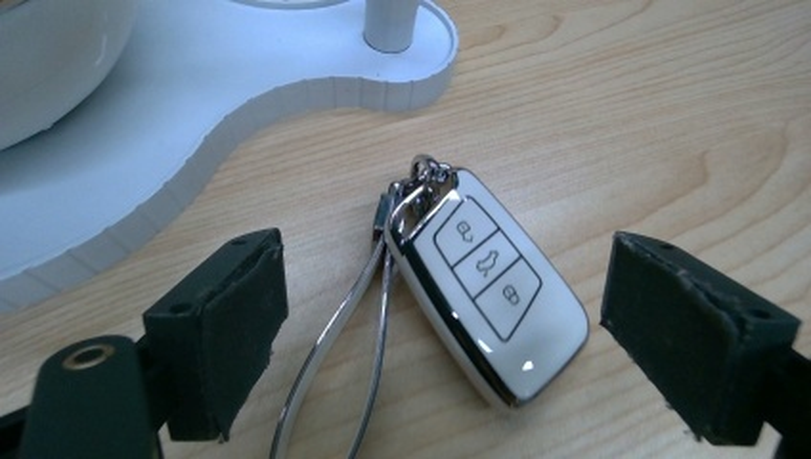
Operator: A card covers exactly one half of the image, left or right. Which half must it be if the part of the shiny white bowl at [64, 35] is showing?
Robot: right
Operator: Would turning the camera left swing it away from or toward the shiny white bowl at [64, 35]?
Robot: toward
